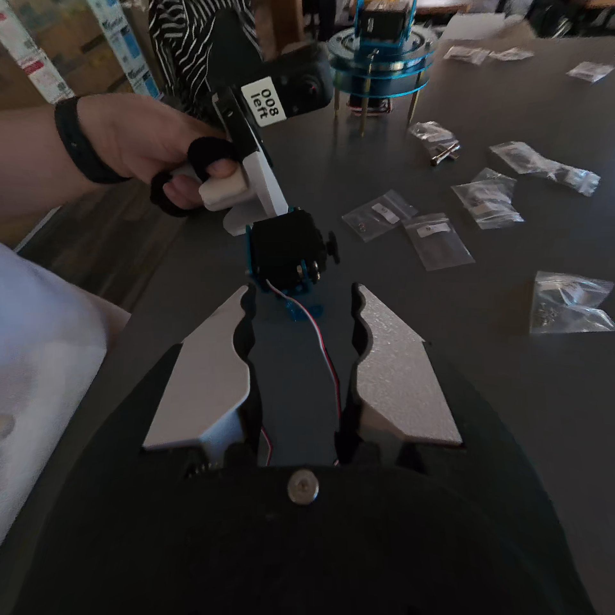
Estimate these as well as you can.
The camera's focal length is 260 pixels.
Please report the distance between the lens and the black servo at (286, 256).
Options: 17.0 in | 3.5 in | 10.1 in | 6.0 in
6.0 in
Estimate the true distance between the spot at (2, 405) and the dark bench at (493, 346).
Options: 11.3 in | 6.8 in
11.3 in
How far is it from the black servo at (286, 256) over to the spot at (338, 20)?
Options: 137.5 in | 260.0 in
137.5 in
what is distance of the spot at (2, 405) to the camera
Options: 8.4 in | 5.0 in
5.0 in
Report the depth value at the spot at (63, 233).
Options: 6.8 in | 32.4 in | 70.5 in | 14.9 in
70.5 in
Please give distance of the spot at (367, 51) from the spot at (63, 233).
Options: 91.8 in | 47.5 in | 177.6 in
91.8 in
